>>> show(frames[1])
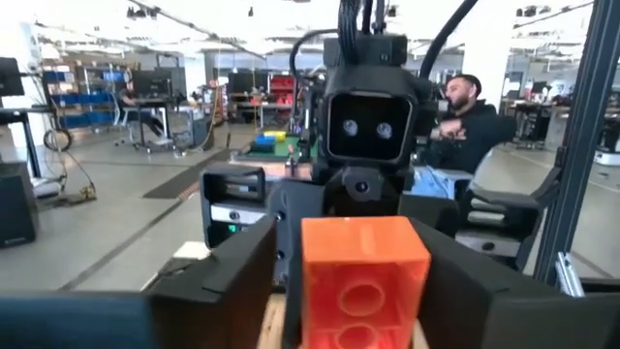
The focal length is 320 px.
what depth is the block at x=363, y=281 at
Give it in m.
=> 0.078
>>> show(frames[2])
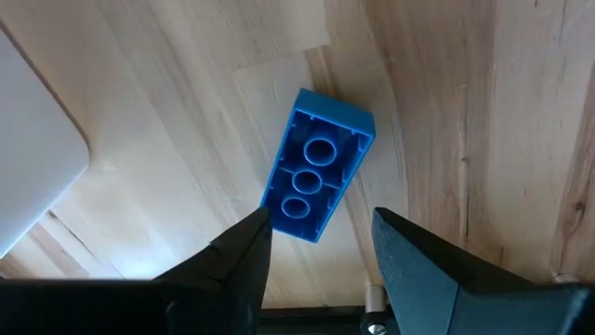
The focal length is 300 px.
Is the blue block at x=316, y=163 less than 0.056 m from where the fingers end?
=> yes
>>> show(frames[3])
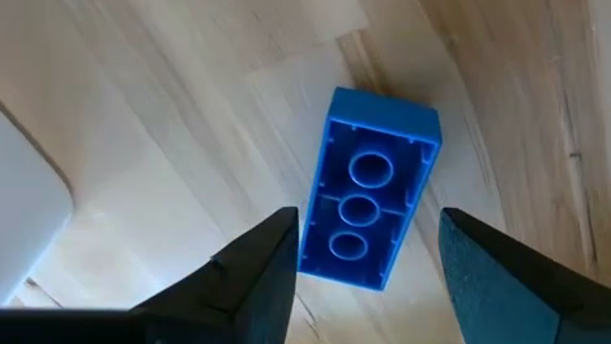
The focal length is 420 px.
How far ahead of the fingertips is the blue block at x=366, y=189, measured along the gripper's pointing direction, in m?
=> 0.022
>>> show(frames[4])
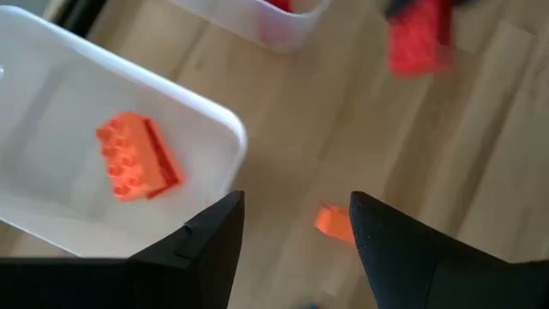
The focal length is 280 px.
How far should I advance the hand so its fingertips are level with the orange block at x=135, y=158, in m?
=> 0.097
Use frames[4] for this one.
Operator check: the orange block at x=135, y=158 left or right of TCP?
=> left
